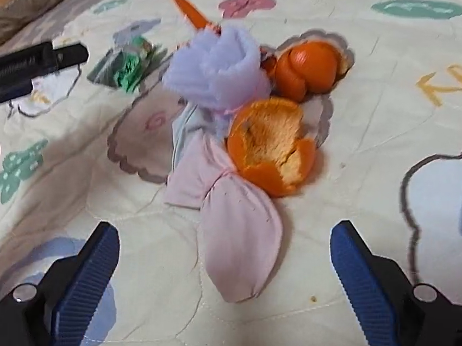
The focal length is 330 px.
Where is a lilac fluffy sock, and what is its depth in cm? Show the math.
Location: (218, 67)
Endpoints: (189, 103), (257, 41)
Size in the image = sqrt((257 - 189)**2 + (103 - 41)**2) = 92 px
Physical size ~ 6.3 cm
Depth = focal length * physical size / size in the image = 330 * 6.3 / 92 = 22.6 cm
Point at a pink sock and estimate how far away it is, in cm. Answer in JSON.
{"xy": [233, 218], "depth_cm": 18.3}
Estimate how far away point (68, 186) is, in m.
0.283
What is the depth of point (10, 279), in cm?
21.0
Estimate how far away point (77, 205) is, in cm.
26.1
